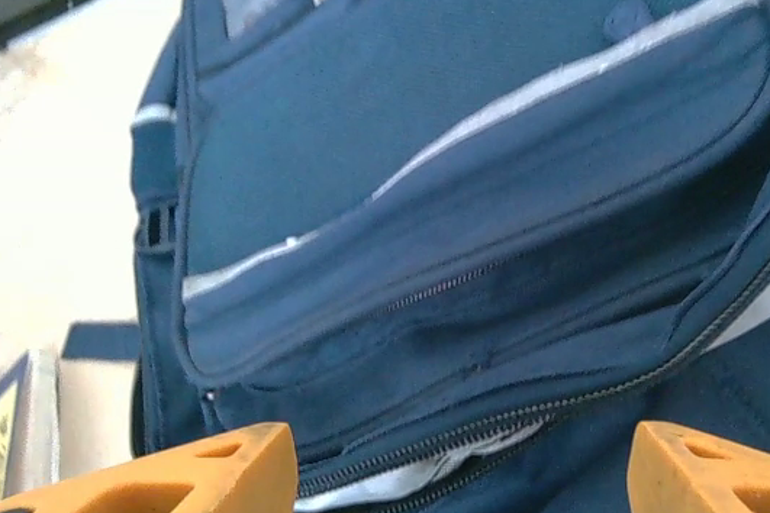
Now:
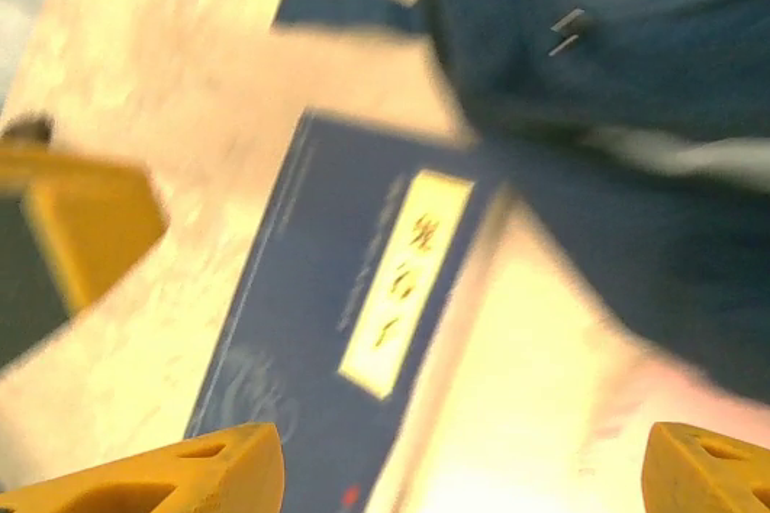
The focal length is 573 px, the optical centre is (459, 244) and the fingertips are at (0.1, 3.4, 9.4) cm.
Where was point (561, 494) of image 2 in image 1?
out of view
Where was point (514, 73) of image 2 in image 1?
[192, 419]
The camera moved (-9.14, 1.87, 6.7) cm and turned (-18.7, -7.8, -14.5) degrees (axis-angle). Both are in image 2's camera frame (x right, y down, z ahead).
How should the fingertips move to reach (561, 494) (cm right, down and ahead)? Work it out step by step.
Same point in image 1: out of view, so can't triangulate
Depth ≈ 20.3 cm
Right of the camera = (x − centre x) × depth / focal length = (561 − 459) × 20.3 / 573 = 3.6 cm
Down from the camera = (y − centre y) × depth / focal length = (494 − 244) × 20.3 / 573 = 8.9 cm
Offset = (right, down, depth) − fingertips = (3.6, 8.9, 20.3) − (0.1, 3.4, 9.4) = (3.5, 5.5, 10.9) cm
Between the fingers? no
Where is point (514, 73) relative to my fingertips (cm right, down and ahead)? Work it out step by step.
Same point in image 1: (192, 419)
Lens distortion: small
Corrected for the turn = (192, 419) rotated by (18.7, 7.8, 14.5) degrees = (278, 168)
Shift in x = 278 − 514 = -236 px
Pixels from centre = 278 − 459 = -181 px
Depth = (focal length × move right − pixels from centre × move ahead) / shift = (573 × (-9.14) − (-181) × 6.7) / (-236) = (-5237.22 − (-1212.7)) / (-236) = -4024.52 / (-236) = 17.1 cm
Right of the camera = (x − centre x) × depth / focal length = (514 − 459) × 17.1 / 573 = 1.6 cm
Down from the camera = (y − centre y) × depth / focal length = (73 − 244) × 17.1 / 573 = -5.1 cm
Offset = (right, down, depth) − fingertips = (1.6, -5.1, 17.1) − (0.1, 3.4, 9.4) = (1.5, -8.5, 7.7) cm
Between the fingers? no
